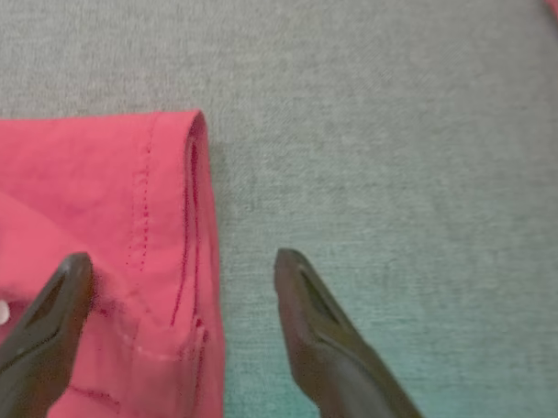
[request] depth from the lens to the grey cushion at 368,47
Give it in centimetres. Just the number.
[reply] 18.4
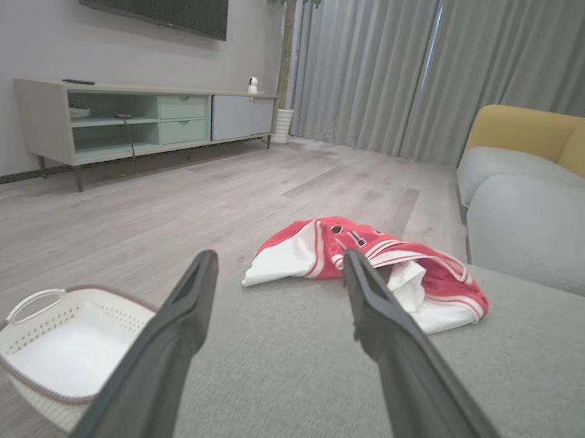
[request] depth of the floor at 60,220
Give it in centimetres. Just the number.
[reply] 125.8
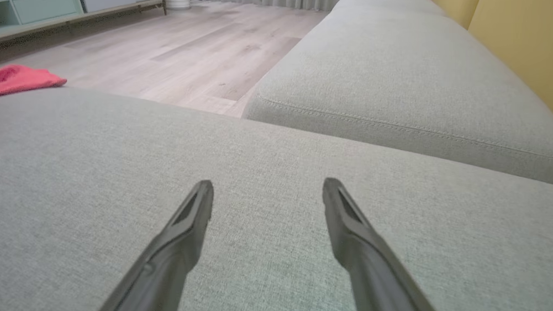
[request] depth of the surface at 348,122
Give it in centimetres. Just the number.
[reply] 44.1
